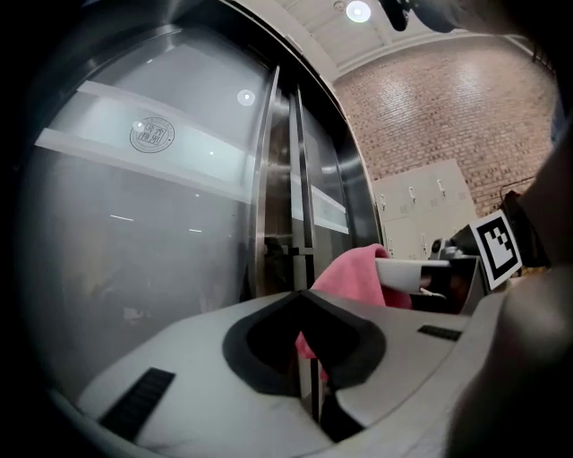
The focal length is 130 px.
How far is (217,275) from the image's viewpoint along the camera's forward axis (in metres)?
0.32

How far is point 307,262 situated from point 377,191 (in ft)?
3.79

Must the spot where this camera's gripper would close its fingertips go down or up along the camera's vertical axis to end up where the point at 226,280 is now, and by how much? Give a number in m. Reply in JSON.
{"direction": "down", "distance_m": 0.093}

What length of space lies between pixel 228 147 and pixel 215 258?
1.228 ft

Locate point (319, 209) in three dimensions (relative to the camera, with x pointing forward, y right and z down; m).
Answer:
(0.815, 0.154, -0.106)

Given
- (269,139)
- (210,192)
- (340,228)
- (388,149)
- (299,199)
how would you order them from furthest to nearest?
(388,149)
(340,228)
(299,199)
(269,139)
(210,192)

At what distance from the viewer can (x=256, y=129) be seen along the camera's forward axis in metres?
0.51

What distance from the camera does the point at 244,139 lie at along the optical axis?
1.512 ft

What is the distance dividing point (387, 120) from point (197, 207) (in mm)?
2521

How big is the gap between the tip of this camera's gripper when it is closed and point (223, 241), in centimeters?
31.4

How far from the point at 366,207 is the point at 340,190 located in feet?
0.89

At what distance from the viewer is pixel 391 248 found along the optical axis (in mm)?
1052

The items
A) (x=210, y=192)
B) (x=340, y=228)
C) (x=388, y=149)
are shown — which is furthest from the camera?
(x=388, y=149)

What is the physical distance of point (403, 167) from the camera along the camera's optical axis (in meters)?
1.32

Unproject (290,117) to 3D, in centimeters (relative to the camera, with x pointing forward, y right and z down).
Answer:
(73.1, -2.2, -70.6)

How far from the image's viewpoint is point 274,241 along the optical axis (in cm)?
34.5

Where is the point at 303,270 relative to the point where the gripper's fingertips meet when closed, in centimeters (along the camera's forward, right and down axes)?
(42.4, 3.3, 12.5)

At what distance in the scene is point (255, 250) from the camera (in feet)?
1.03

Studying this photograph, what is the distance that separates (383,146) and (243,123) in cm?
188.5

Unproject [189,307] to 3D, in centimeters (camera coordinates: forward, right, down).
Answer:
(24.8, -25.0, 19.3)

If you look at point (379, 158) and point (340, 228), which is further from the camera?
point (379, 158)

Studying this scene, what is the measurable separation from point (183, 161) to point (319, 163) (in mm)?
869

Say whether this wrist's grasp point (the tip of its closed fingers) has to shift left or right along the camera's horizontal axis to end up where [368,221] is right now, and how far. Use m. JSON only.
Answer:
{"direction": "right", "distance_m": 0.638}

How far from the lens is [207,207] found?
330 millimetres

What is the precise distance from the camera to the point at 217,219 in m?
0.35

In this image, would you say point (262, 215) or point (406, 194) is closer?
point (262, 215)

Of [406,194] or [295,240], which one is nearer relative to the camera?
[295,240]
